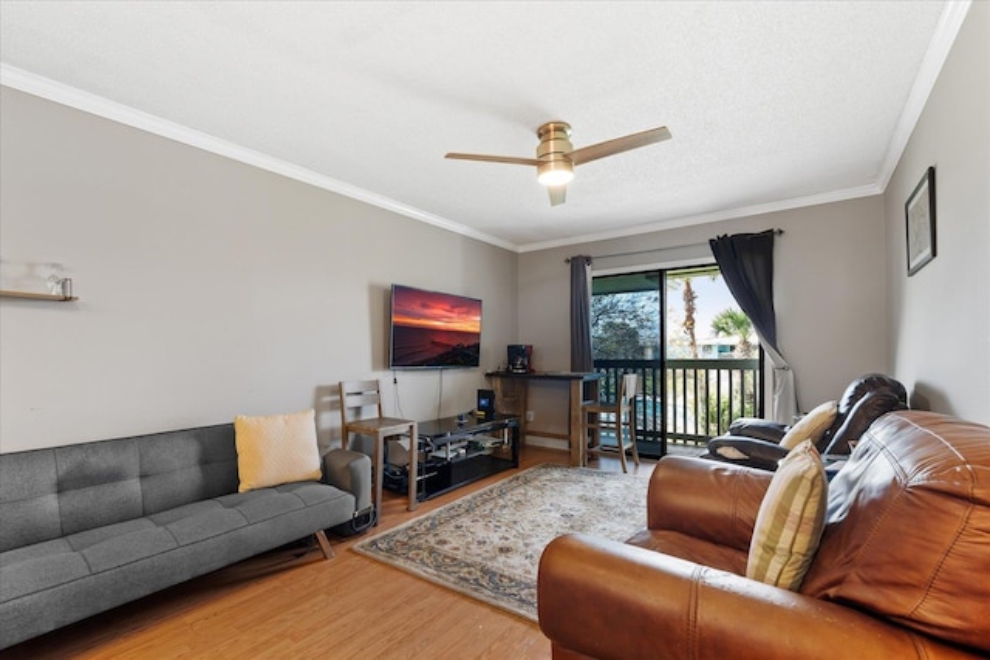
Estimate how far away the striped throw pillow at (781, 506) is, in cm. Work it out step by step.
Edge pixels: (810, 440), (766, 583)
Physical size ≈ 36.8 cm
Size in the image = sqrt((810 - 766)^2 + (583 - 440)^2) = 150 px
Focal length ≈ 450 px
Depth = focal length * physical size / size in the image = 450 * 36.8 / 150 = 110.4 cm
